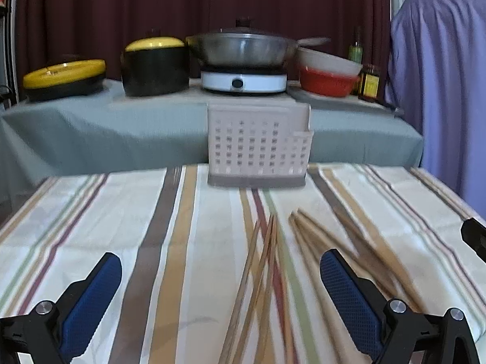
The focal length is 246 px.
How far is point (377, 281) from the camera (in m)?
0.244
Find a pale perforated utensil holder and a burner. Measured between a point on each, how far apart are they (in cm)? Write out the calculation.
Pale perforated utensil holder: pixel (259, 148), depth ≈ 40.8 cm
Burner: pixel (256, 82), depth ≈ 58.1 cm
Difference across the image ≈ 20.2 cm
Depth difference = 58.1 − 40.8 = 17.3 cm
Straight-line distance = √(difference across the image² + depth difference²) = √(20.2² + 17.3²) = 26.6 cm
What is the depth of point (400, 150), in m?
0.581
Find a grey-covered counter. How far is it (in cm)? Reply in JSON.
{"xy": [137, 125], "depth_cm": 55.6}
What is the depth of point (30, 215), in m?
0.354
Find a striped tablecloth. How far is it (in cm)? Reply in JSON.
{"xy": [145, 238], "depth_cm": 32.4}
